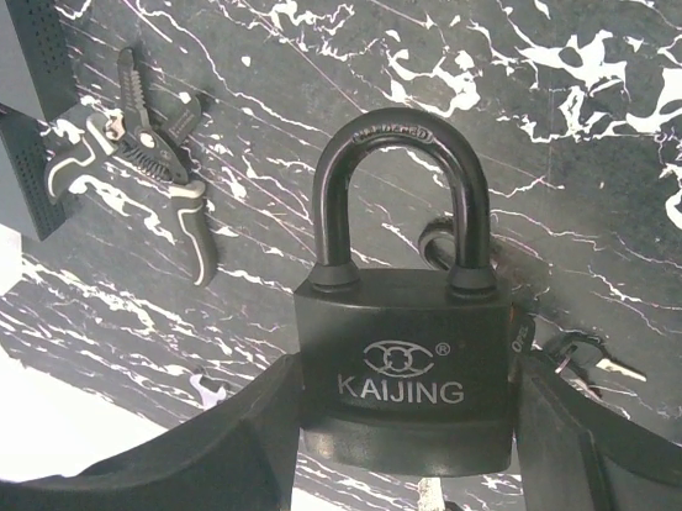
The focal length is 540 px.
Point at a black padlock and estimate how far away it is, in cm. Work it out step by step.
Location: (407, 412)
Endpoints: (395, 107), (408, 474)
Size in pixels = √((408 − 395)² + (474 − 107)²) = 367 px
Actual size ≈ 8.7 cm
Distance from the camera = focal length × actual size ÷ size in pixels = 540 × 8.7 ÷ 367 = 12.8 cm
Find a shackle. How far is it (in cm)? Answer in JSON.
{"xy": [396, 126], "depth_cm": 11.1}
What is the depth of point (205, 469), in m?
0.079
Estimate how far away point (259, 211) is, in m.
0.317
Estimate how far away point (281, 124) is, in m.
0.265
